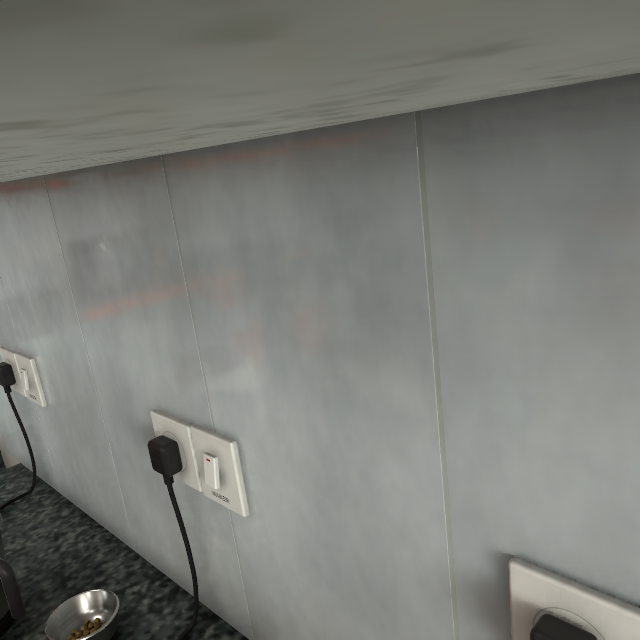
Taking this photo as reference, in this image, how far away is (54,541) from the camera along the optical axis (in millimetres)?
957

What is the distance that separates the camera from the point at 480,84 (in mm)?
213

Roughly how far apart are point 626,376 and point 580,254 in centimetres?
6.8

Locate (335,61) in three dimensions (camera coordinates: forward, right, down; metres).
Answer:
(0.113, 0.003, -0.050)

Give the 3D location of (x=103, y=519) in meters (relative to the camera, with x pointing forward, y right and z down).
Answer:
(0.967, -0.357, 0.329)

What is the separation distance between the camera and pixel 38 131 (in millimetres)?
174

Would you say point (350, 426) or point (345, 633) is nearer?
point (350, 426)

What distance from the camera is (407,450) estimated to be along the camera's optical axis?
1.413 ft

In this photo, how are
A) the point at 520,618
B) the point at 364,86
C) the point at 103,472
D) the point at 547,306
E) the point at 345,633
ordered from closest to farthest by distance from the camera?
the point at 364,86
the point at 547,306
the point at 520,618
the point at 345,633
the point at 103,472

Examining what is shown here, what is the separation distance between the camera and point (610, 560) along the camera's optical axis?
340mm

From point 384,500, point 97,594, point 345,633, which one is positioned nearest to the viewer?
point 384,500

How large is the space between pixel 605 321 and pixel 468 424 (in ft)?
0.384

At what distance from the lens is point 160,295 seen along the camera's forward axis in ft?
2.042

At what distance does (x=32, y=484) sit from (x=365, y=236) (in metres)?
0.990

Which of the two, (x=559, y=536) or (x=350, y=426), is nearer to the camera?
(x=559, y=536)

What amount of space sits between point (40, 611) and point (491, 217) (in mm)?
813

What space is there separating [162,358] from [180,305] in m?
0.091

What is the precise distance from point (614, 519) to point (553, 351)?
0.333 feet

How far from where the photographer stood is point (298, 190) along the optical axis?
433 millimetres

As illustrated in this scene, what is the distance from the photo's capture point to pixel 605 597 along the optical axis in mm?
344

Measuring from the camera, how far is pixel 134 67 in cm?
9.2

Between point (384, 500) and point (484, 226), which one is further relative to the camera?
point (384, 500)

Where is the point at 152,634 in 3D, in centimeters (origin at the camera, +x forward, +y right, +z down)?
(73.7, -21.0, 39.5)
